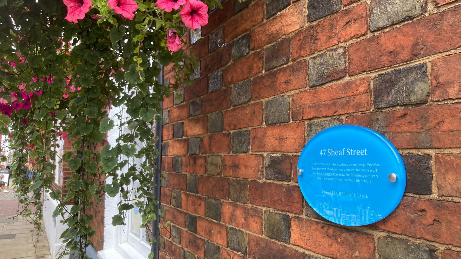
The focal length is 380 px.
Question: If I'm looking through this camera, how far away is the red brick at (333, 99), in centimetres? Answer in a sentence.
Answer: The estimated depth of the red brick at (333, 99) from the camera is 80 cm.

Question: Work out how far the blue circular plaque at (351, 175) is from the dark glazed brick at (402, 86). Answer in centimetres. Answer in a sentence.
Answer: Measured point to point, the blue circular plaque at (351, 175) and the dark glazed brick at (402, 86) are 19 cm apart.

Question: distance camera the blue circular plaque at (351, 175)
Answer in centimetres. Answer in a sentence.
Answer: The scene depth at the blue circular plaque at (351, 175) is 74 cm.

